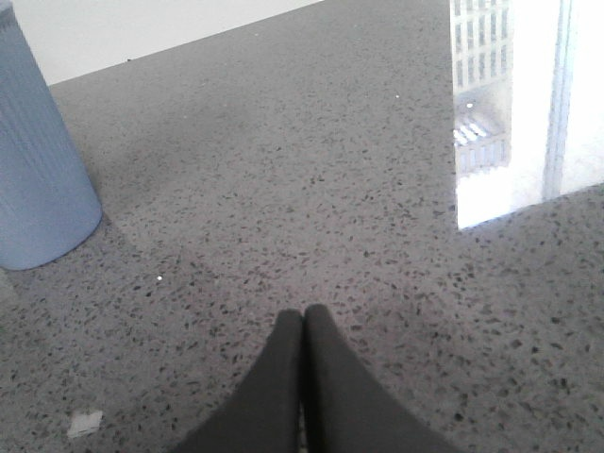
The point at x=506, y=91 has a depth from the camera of 26.1cm.
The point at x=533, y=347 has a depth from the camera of 13.7cm.
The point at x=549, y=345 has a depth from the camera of 13.6cm.
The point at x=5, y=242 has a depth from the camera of 21.8cm.
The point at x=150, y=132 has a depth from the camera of 33.2cm.
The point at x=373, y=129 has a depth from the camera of 26.2cm.
